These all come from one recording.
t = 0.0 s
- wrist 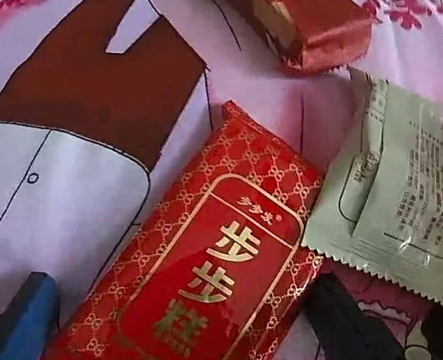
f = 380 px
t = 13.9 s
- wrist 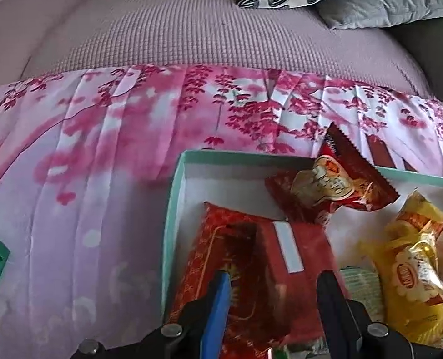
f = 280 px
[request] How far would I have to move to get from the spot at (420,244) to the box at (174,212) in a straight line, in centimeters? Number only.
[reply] 17.1
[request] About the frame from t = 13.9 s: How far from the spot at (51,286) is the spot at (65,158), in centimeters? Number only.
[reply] 11.1
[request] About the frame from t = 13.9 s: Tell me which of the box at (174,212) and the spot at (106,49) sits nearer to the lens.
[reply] box at (174,212)
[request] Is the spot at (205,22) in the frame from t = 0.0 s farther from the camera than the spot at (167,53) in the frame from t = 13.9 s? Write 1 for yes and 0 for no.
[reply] 0
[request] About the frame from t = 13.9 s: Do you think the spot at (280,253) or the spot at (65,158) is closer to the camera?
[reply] spot at (280,253)
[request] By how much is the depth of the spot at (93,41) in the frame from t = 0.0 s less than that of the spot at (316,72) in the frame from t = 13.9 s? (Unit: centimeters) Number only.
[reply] 18.9
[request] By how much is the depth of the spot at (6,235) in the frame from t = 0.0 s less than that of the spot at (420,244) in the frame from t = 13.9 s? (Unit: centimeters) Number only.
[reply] 4.2
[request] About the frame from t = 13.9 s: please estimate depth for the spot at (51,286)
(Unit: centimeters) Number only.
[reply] 15.9
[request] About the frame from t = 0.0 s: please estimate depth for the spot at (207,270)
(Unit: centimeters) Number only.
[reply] 10.7
